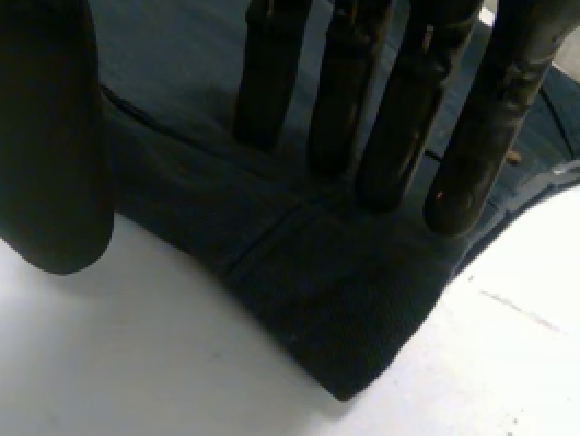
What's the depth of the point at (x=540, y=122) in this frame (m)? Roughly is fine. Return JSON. {"value_m": 0.32}
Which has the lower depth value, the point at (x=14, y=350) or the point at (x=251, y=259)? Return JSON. {"value": "point at (x=14, y=350)"}
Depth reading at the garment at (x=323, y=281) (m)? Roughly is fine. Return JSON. {"value_m": 0.14}
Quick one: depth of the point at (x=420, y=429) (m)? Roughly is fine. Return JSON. {"value_m": 0.13}
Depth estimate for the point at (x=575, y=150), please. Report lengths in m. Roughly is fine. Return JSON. {"value_m": 0.32}
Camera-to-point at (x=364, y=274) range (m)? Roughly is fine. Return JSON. {"value_m": 0.15}
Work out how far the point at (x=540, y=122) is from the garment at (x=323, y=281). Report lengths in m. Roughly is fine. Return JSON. {"value_m": 0.23}
